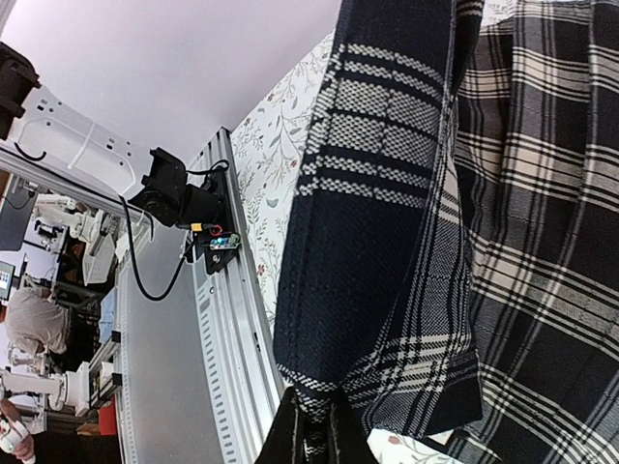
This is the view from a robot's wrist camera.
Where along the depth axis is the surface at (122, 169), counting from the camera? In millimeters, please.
372 mm.

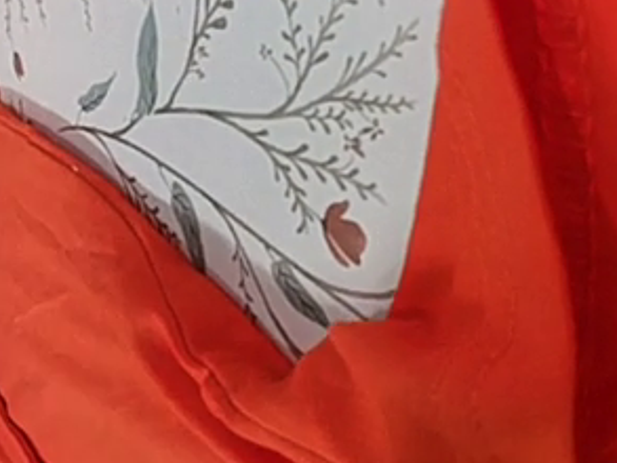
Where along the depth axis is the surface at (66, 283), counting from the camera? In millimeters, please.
240 mm.

